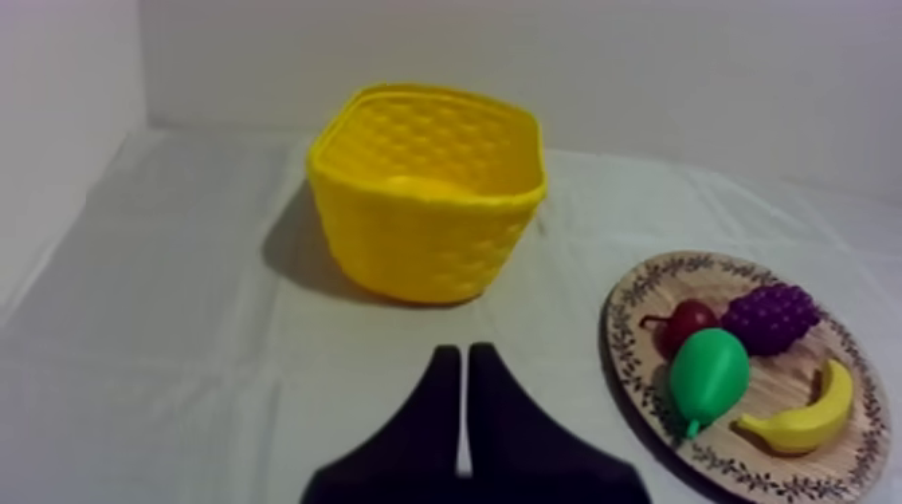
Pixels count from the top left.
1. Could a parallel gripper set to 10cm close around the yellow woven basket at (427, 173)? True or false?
False.
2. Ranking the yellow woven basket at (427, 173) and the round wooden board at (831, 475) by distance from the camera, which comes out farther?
The yellow woven basket.
